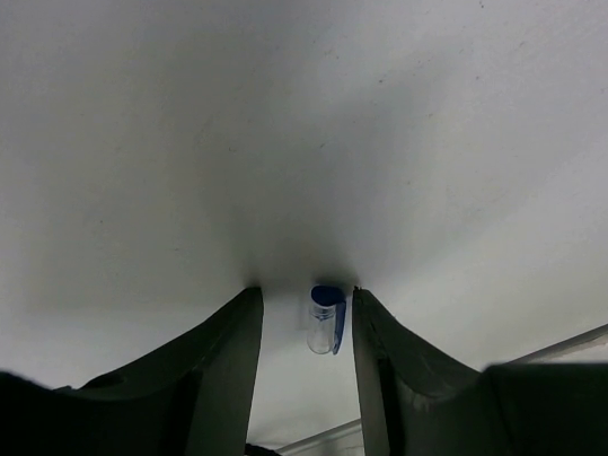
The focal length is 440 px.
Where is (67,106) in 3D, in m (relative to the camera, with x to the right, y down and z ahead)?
(-0.047, -0.024, 0.089)

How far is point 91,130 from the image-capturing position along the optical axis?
0.094 m

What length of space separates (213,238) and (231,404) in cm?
4.5

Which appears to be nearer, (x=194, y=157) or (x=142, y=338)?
(x=194, y=157)

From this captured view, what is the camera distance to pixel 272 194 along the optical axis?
0.112 meters

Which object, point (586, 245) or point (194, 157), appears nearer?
point (194, 157)

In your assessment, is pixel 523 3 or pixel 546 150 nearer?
pixel 523 3

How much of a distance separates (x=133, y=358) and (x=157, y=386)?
0.420ft

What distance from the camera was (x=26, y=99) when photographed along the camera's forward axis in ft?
0.286

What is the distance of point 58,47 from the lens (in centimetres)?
8.0

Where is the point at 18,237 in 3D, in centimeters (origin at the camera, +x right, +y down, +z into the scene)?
(-7.5, 0.3, 11.8)

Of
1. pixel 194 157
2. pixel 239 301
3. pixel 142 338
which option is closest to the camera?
pixel 194 157

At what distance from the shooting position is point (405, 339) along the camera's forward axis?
0.309 ft

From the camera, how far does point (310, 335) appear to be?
0.170 metres

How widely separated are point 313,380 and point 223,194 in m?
0.137

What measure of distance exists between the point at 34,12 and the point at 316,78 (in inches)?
1.92

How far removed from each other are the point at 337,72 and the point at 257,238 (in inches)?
2.16

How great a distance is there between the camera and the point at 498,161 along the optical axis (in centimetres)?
10.8

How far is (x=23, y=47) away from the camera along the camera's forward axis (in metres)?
0.080

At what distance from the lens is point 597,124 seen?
10.1cm

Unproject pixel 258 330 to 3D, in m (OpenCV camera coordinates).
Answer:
(-0.015, 0.033, 0.144)

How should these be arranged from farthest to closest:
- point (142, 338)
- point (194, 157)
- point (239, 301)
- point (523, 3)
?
1. point (142, 338)
2. point (239, 301)
3. point (194, 157)
4. point (523, 3)

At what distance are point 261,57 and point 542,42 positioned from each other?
0.054m
